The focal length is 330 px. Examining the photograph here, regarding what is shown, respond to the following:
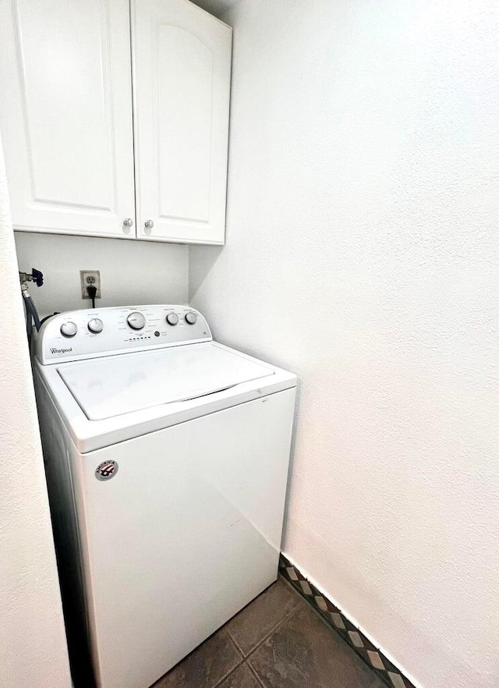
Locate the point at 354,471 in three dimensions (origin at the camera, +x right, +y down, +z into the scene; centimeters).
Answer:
(35, 42, 109)

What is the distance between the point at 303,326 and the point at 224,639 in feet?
3.80

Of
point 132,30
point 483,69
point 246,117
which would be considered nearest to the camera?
point 483,69

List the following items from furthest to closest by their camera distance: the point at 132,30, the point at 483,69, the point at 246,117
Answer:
1. the point at 246,117
2. the point at 132,30
3. the point at 483,69

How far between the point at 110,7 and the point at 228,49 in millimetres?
455

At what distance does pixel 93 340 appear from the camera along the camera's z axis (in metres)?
1.23

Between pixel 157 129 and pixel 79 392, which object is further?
pixel 157 129

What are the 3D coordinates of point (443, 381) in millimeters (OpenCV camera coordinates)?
(499, 97, 848)

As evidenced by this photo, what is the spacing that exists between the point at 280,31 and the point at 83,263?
1119 mm

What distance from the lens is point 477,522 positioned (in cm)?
83

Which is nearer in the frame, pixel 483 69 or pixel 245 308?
pixel 483 69

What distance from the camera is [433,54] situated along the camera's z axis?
0.78m

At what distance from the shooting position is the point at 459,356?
2.66 feet

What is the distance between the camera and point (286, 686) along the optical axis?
106cm

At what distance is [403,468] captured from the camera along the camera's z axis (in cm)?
96

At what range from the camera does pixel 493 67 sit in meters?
0.70

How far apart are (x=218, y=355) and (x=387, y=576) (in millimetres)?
938

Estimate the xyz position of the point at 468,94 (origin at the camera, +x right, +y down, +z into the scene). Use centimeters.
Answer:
(49, -56, 74)

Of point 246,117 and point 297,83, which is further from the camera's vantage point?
point 246,117

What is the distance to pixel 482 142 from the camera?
727 millimetres

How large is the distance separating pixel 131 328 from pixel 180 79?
91 centimetres

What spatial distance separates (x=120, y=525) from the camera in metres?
0.81

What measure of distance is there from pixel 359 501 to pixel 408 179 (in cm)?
98
